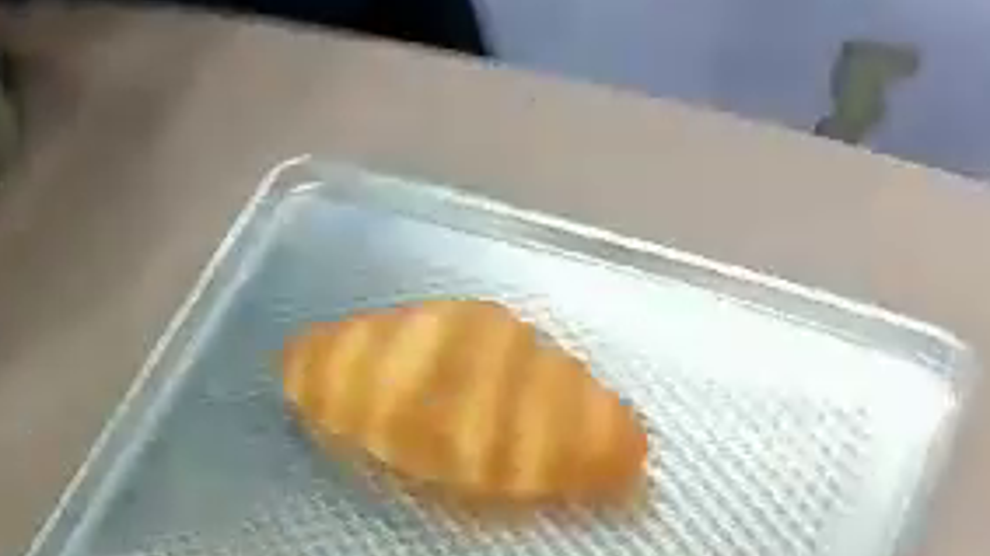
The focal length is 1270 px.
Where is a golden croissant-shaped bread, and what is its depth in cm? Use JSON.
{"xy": [446, 389], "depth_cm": 43.4}
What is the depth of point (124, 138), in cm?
61.4
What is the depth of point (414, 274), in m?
0.52
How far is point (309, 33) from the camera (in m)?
0.61
